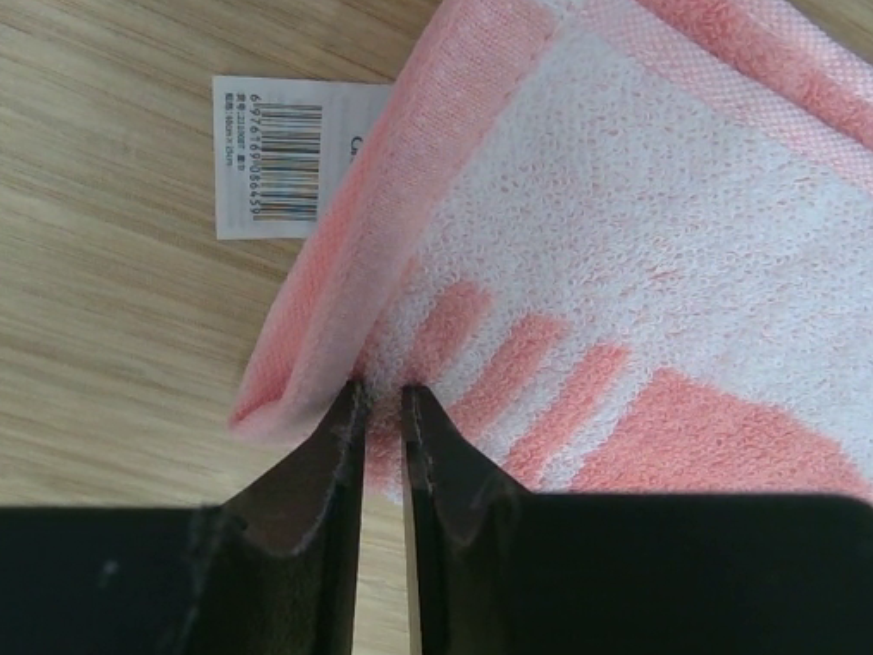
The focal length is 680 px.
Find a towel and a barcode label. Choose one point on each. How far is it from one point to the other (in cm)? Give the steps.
Towel: pixel (636, 218), depth: about 13.2 cm
Barcode label: pixel (284, 131), depth: about 12.4 cm
Offset in the image plane: about 6.9 cm
Depth offset = 13.2 - 12.4 = 0.8 cm
Straight-line distance = sqrt(offset in the image plane^2 + depth offset^2) = sqrt(6.9^2 + 0.8^2) = 6.9 cm
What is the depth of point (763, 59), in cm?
12.3
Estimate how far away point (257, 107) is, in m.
0.122
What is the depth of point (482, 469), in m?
0.094
